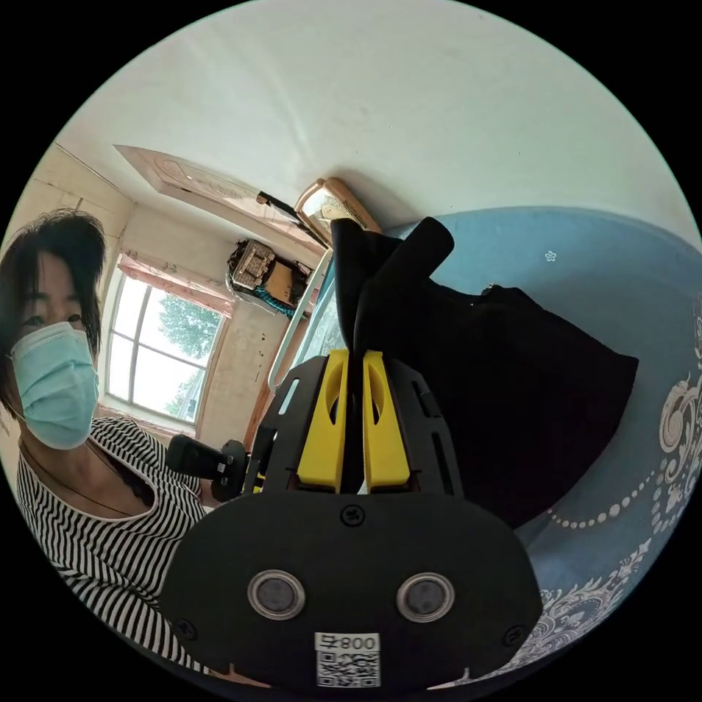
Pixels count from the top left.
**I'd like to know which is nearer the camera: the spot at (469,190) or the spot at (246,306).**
spot at (469,190)

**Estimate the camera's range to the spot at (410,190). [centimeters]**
45.0

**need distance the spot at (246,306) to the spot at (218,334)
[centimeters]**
57.0

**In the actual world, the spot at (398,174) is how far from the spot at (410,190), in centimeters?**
6.1

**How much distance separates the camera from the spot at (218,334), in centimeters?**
257.1

